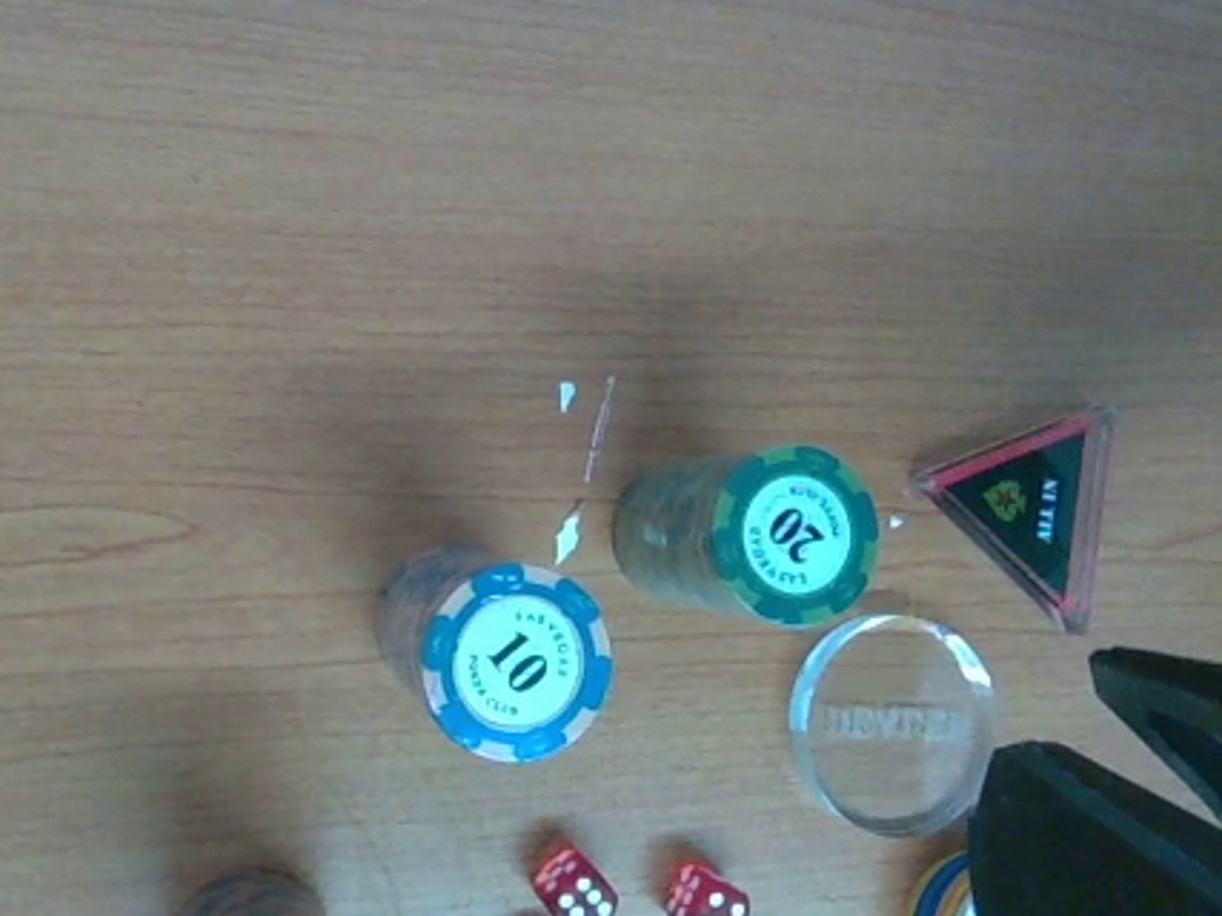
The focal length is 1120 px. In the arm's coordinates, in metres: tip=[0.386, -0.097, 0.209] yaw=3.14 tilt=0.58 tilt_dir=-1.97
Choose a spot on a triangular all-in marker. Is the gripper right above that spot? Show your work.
Triangular all-in marker: pixel (1025, 499)
Where the gripper would land: (274, 618)
Gap right in the picture ≈ 0.220 m
Gap up in the picture ≈ 0.030 m
Picture right, in the arm's axes = (cos(yaw), sin(yaw)) = (cos(3.14), sin(3.14)) = (-1.000, 0.002)
Picture up, in the arm's axes = (-sin(yaw), cos(yaw)) = (-0.002, -1.000)
Move = gap right · picture right + gap up · picture up = 0.220 · (-1.000, 0.002) + 0.030 · (-0.002, -1.000) = (-0.220, -0.030) m
New position = tip + move = (0.386, -0.097) + (-0.220, -0.030) = (0.166, -0.127) m
Length of the move = √((-0.220)² + (-0.030)²) = 0.222 m
Lined up (within 0.02 m)? 0.222 ≥ 0.02, so no
